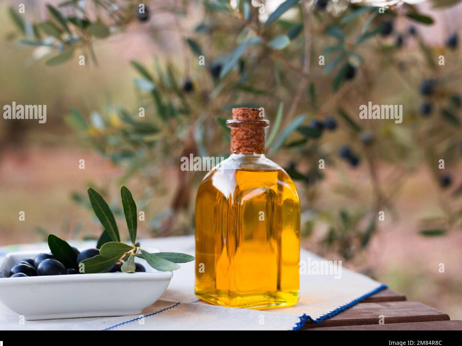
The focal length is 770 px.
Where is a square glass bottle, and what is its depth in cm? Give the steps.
Location: (248, 224)
Edges: (246, 108), (248, 307)
Size in the image = √((248 − 246)² + (307 − 108)²) = 199 px
Actual size ≈ 16.7 cm
Depth = focal length × actual size / size in the image = 770 × 16.7 / 199 = 64.6 cm
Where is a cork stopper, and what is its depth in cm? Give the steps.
Location: (247, 131)
Edges: (245, 108), (249, 153)
Size in the image = √((249 − 245)² + (153 − 108)²) = 45 px
Actual size ≈ 3.9 cm
Depth = focal length × actual size / size in the image = 770 × 3.9 / 45 = 66.7 cm
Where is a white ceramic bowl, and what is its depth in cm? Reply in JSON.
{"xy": [76, 291], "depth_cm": 59.3}
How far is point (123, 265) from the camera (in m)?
0.612
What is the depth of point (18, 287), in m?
0.583
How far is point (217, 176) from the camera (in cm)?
65.2
